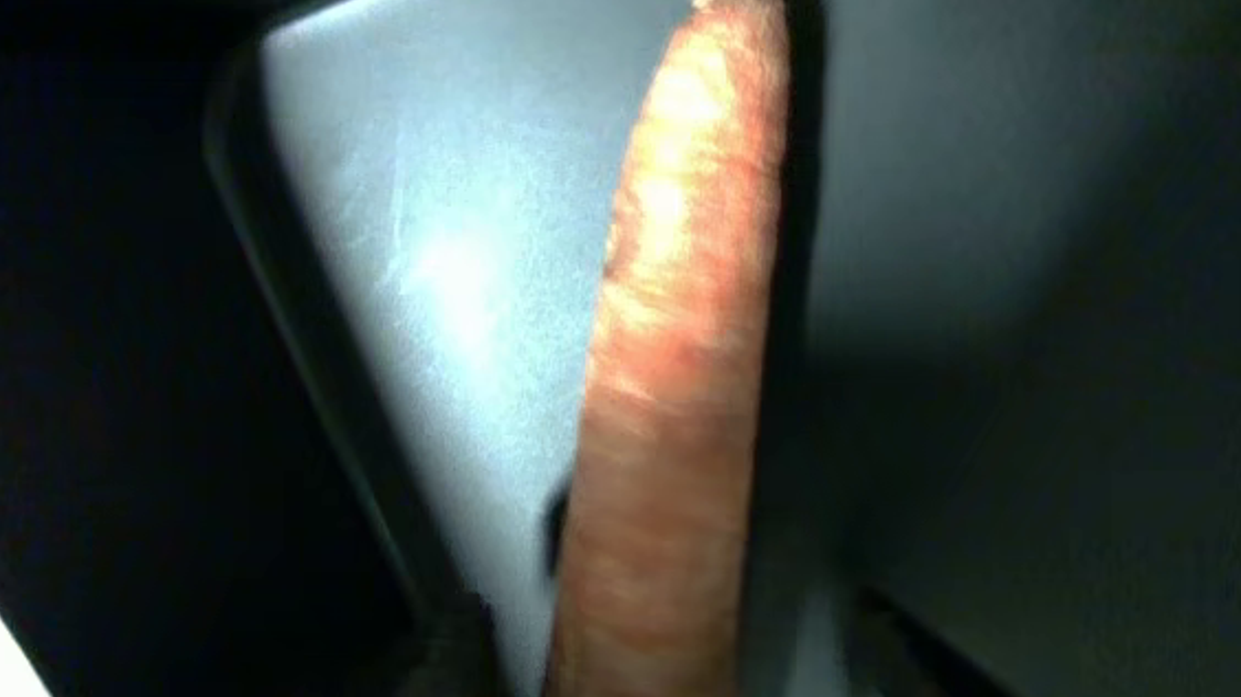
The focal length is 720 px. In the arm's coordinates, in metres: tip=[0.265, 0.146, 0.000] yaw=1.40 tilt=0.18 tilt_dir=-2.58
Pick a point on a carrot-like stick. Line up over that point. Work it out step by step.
Carrot-like stick: pixel (639, 689)
Where the gripper would land: (653, 627)
Gap right in the picture ≈ 0.001 m
Gap up in the picture ≈ 0.005 m (measured in the arm's xy plane; from this camera angle, the point appears below the landing spot)
Picture right, in the arm's axes = (cos(yaw), sin(yaw)) = (cos(1.40), sin(1.40)) = (0.170, 0.985)
Picture up, in the arm's axes = (-sin(yaw), cos(yaw)) = (-0.985, 0.170)
Move = gap right * picture right + gap up * picture up = 0.001 * (0.170, 0.985) + 0.005 * (-0.985, 0.170) = (-0.005, 0.002) m
Target = tip + move = (0.265, 0.146) + (-0.005, 0.002) = (0.260, 0.148) m
Distance to move = sqrt((-0.005)^2 + 0.002^2) = 0.005 m
Lined up before moving (within 0.02 m)? 0.005 < 0.02, so yes
